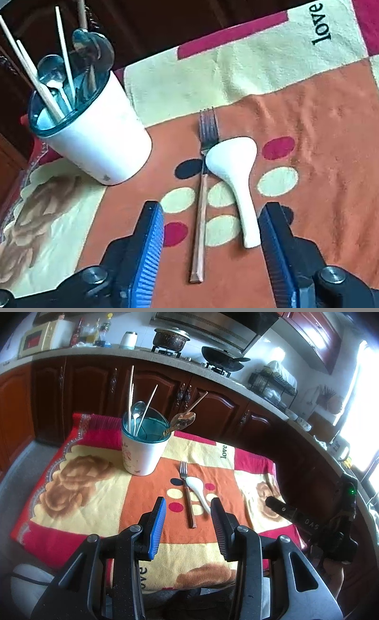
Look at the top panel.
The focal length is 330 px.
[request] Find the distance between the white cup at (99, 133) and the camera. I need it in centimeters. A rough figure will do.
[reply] 36
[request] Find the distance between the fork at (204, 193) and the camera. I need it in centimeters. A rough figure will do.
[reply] 34
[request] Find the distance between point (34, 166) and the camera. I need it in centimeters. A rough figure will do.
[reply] 57
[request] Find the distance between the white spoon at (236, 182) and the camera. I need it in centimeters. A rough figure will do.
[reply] 32
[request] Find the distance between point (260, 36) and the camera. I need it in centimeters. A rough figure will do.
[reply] 40
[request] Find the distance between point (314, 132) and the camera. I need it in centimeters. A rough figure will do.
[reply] 32
